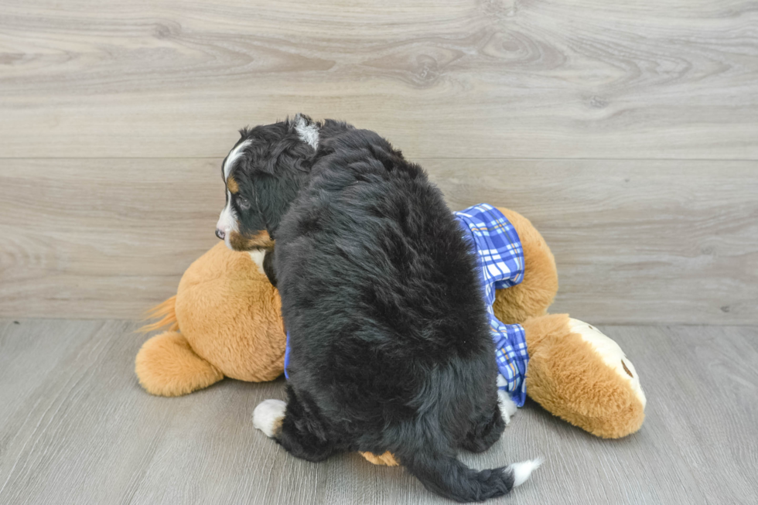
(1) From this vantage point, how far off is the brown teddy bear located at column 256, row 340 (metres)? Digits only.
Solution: 0.714
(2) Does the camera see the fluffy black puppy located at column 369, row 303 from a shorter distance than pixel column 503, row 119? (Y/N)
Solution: Y
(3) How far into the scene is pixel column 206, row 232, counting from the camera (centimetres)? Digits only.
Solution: 82.0
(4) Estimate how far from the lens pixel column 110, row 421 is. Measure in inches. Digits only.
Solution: 27.1
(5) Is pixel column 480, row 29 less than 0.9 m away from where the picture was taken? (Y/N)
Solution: Y
